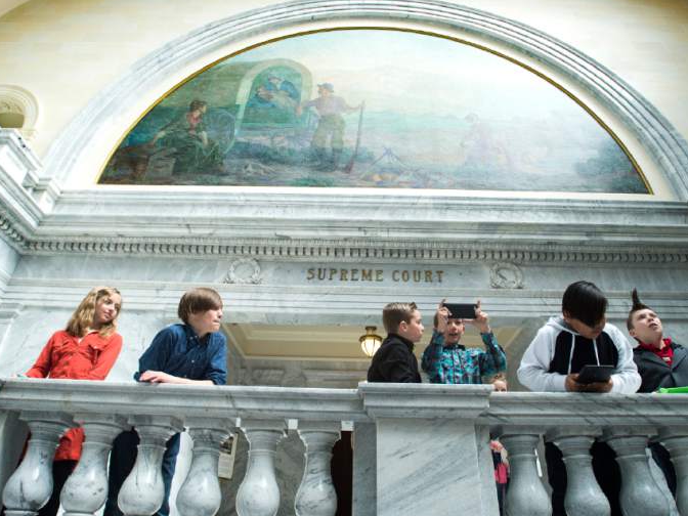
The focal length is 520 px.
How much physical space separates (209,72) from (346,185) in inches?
129

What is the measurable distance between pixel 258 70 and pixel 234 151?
180 centimetres

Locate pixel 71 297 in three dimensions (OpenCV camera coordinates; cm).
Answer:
(-315, 45, 604)

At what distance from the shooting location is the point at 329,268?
6197mm

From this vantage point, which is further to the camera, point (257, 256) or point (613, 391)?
point (257, 256)

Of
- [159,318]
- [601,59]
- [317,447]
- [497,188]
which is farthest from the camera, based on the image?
[601,59]

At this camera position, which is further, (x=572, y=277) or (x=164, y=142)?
(x=164, y=142)

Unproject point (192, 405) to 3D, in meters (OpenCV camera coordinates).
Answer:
(-0.60, 0.58, 2.07)

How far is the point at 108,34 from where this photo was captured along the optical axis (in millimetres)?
8928

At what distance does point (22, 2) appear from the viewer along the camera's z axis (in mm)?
9422

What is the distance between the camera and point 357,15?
901 centimetres

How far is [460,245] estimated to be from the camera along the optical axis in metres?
6.07

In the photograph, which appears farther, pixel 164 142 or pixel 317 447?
pixel 164 142

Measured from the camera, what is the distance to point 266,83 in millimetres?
8174

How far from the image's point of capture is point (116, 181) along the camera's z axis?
714 centimetres

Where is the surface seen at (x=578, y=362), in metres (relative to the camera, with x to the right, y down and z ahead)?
(1.03, 0.46, 2.25)

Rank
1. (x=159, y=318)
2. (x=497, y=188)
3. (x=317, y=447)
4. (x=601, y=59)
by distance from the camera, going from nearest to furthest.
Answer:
1. (x=317, y=447)
2. (x=159, y=318)
3. (x=497, y=188)
4. (x=601, y=59)

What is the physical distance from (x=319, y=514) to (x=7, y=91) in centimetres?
884

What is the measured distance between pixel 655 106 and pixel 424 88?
11.6 feet

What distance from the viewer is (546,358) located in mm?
2308

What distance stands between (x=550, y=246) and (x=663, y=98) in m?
3.93

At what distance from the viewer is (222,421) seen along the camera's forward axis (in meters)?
2.09

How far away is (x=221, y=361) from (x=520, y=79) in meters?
7.44
